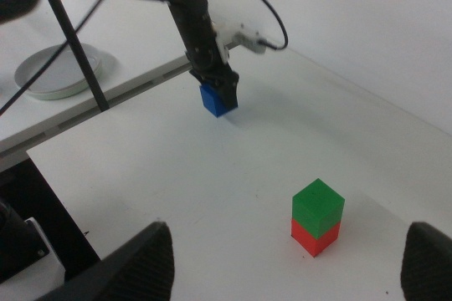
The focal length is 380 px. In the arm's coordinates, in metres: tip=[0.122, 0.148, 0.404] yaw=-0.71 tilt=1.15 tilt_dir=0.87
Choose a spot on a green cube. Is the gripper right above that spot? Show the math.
Green cube: pixel (316, 201)
Going straight down, the gripper lands: below the image
Error right in the image ≈ 0.052 m
Error up in the image ≈ 0.243 m
Image right, in the arm's axes = (cos(yaw), sin(yaw)) = (cos(-0.71), sin(-0.71)) = (0.758, -0.652)
Image up, in the arm's axes = (-sin(yaw), cos(yaw)) = (0.652, 0.758)
Move = error right * image right + error up * image up = 0.052 * (0.758, -0.652) + 0.243 * (0.652, 0.758) = (0.198, 0.150) m
Goal = tip + move = (0.122, 0.148) + (0.198, 0.150) = (0.320, 0.298) m
Length of the move = sqrt(0.198^2 + 0.150^2) = 0.248 m
Lined up (within 0.02 m)? 0.248 >= 0.02, so no
